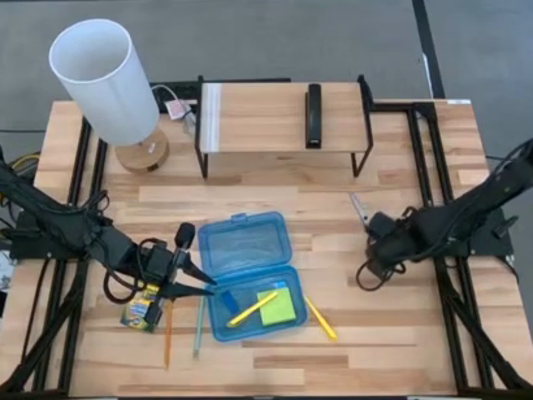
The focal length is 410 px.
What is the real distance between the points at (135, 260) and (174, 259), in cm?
6.7
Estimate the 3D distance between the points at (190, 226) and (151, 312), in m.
0.160
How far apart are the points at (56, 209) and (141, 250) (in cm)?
16.2
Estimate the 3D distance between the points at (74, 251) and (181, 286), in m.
0.197
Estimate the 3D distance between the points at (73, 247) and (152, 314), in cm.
18.5
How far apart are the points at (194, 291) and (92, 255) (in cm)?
18.5
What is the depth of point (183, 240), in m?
0.746
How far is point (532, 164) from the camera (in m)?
0.735
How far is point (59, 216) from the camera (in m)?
0.723
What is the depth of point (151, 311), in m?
0.687
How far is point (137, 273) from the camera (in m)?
0.712
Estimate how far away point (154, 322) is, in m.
0.680
